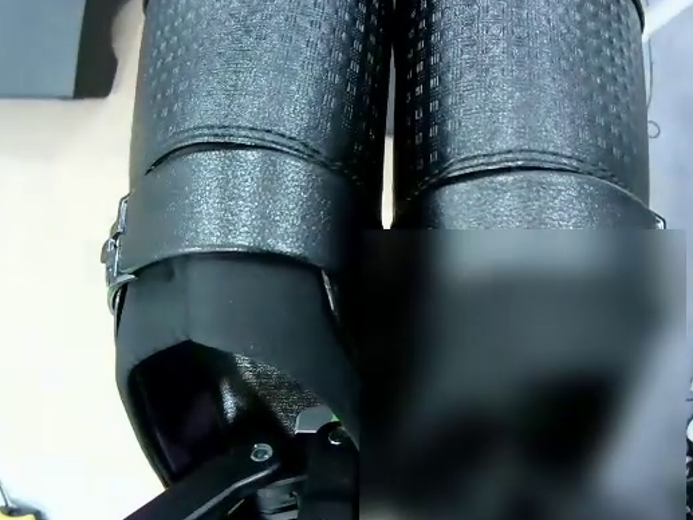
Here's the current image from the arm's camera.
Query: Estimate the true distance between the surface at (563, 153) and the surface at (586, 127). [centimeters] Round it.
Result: Looks like 1cm.
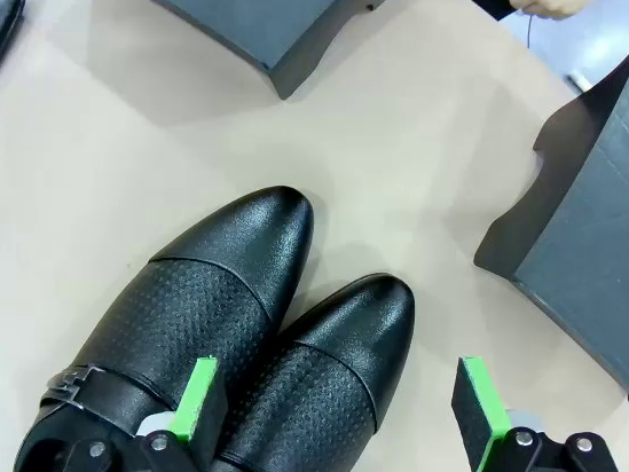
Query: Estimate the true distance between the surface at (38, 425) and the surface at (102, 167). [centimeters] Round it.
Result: Looks like 17cm.
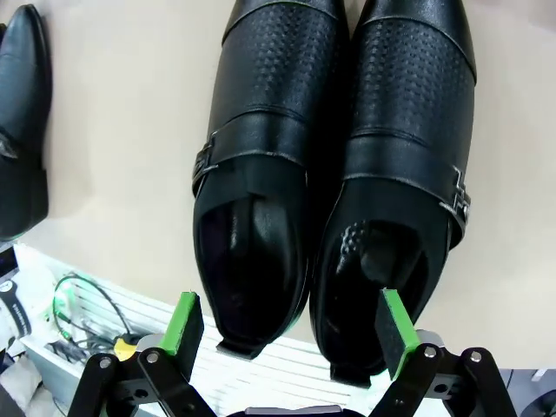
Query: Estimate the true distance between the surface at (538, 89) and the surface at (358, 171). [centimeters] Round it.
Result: Looks like 17cm.
